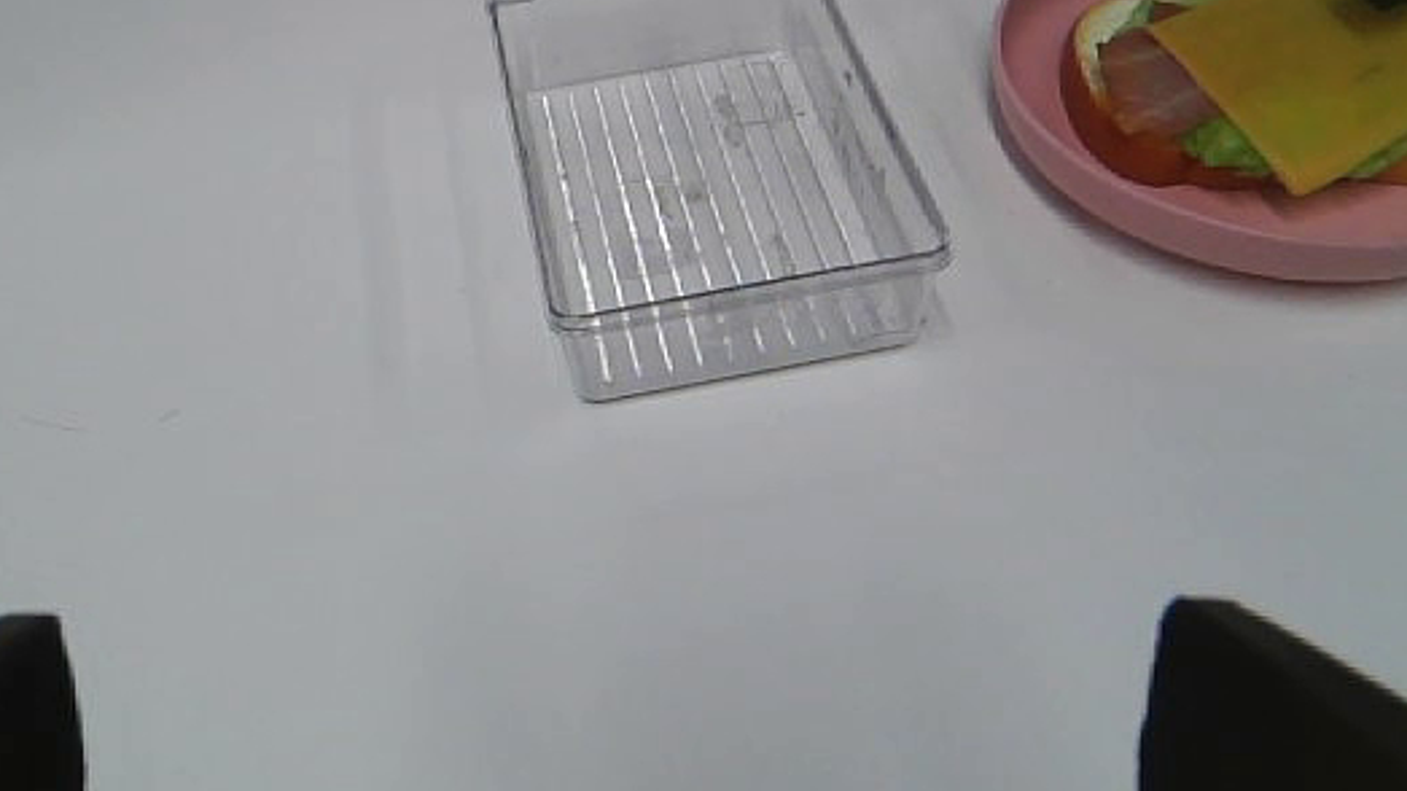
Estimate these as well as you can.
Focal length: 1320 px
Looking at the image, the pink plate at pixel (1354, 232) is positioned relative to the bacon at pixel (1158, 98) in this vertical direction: down.
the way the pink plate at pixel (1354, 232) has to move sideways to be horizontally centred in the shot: left.
